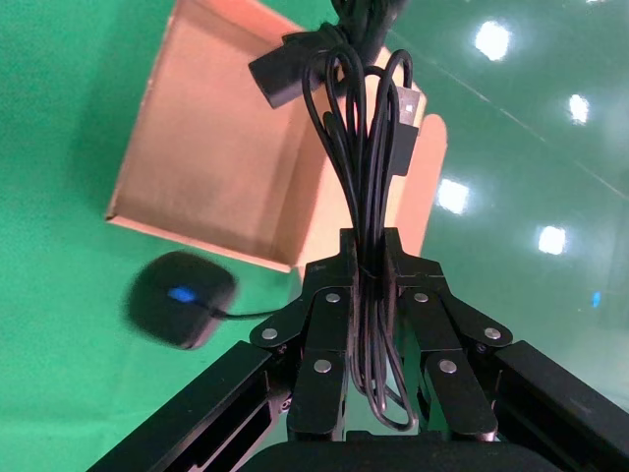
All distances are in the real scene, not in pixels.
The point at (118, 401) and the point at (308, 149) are 29.8 cm apart.
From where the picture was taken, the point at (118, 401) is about 40.0 cm away.
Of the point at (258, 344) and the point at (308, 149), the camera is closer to the point at (258, 344).
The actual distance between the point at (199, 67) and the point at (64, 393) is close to 31.3 cm.
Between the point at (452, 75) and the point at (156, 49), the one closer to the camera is the point at (156, 49).
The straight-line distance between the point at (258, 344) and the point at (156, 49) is 37.6 cm.
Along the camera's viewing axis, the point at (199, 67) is 41.0 cm out.
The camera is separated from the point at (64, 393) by 37.9 cm.
